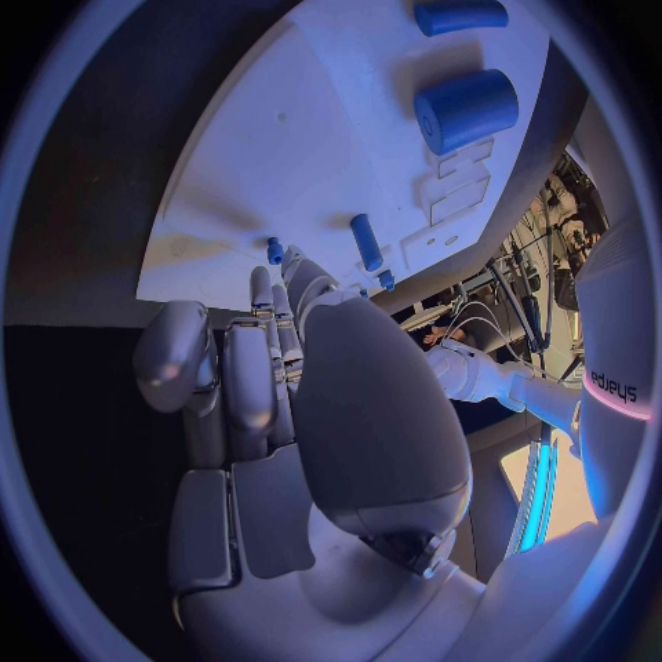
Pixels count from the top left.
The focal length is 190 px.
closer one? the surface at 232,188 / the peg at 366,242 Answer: the surface at 232,188
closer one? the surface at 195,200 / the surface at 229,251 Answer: the surface at 195,200
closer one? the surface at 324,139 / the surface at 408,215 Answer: the surface at 324,139
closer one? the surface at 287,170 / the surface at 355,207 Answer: the surface at 287,170
